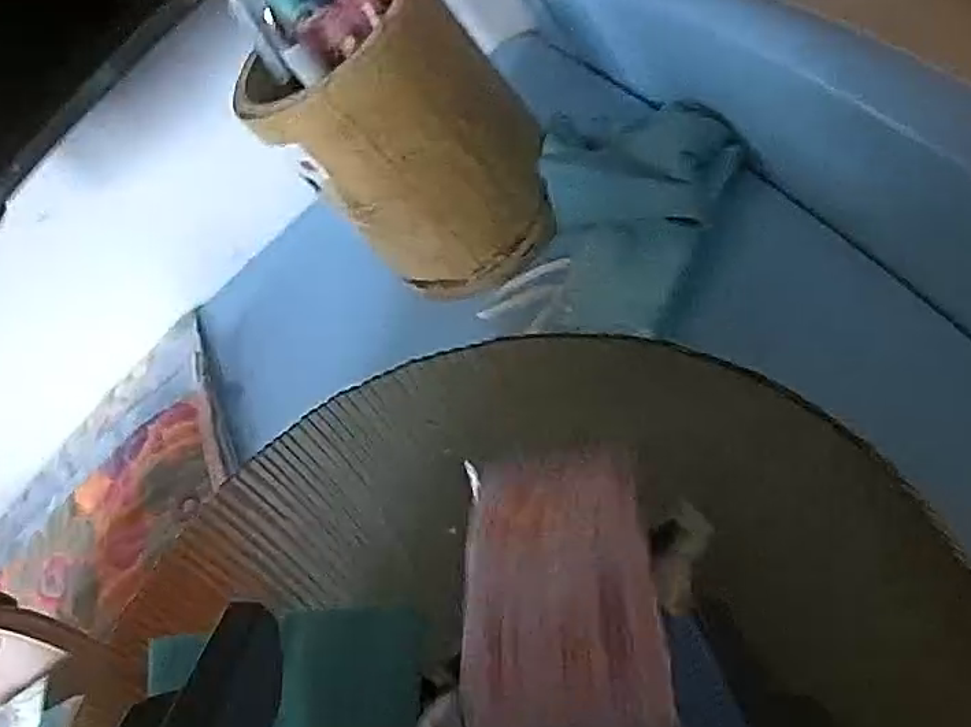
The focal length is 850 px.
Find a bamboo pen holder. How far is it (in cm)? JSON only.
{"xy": [418, 140], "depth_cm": 30.7}
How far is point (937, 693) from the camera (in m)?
0.131
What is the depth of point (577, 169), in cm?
31.4
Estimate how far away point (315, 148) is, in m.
0.304
